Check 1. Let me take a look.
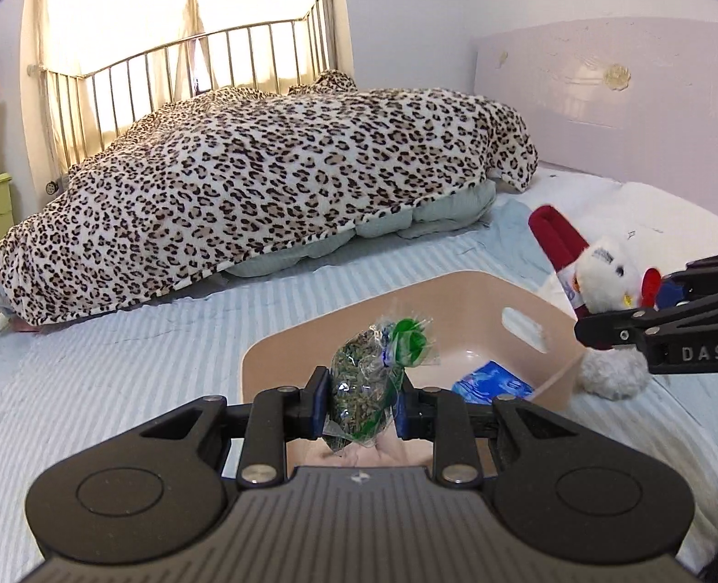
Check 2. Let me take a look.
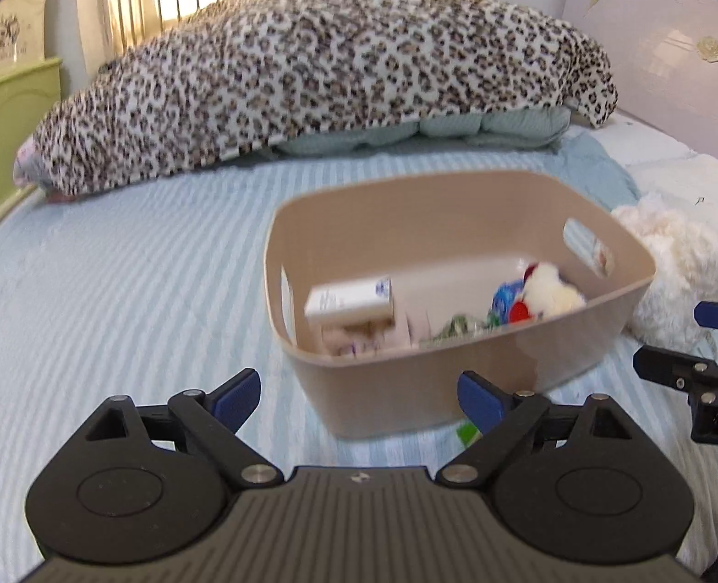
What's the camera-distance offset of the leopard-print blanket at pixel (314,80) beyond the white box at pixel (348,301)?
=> approximately 29.6 centimetres
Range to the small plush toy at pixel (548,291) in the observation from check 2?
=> approximately 23.6 centimetres
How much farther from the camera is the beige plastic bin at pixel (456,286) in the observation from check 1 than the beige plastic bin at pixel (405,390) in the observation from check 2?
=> 22.3 centimetres
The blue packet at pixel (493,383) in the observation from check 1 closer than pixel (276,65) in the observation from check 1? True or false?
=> true
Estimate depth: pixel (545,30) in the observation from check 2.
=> approximately 46.8 centimetres
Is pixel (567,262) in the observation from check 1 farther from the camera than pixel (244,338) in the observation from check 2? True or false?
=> false
